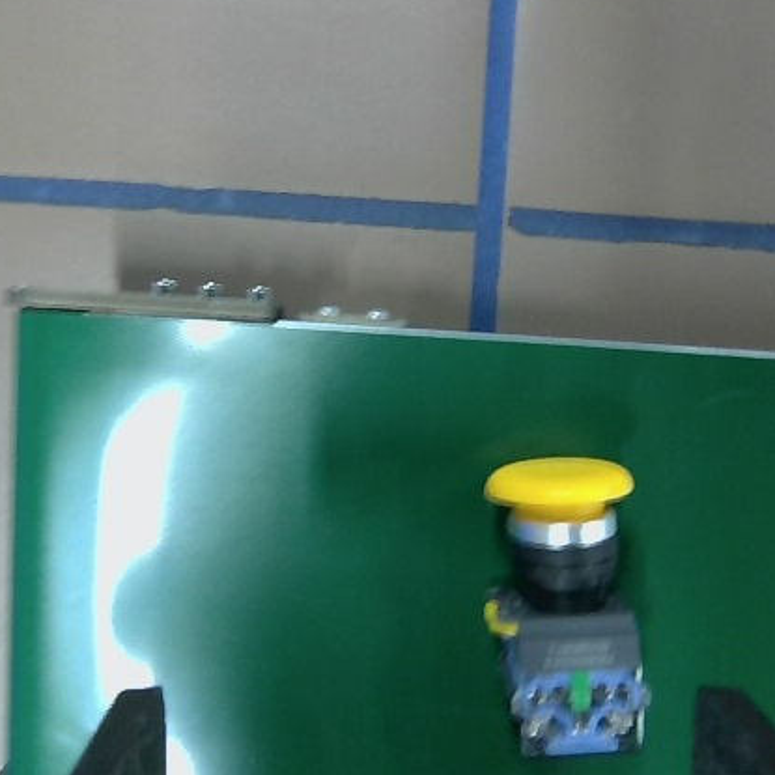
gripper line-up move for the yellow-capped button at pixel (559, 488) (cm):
right 4.1, up 2.0
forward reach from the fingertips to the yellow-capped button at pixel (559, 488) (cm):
9.4
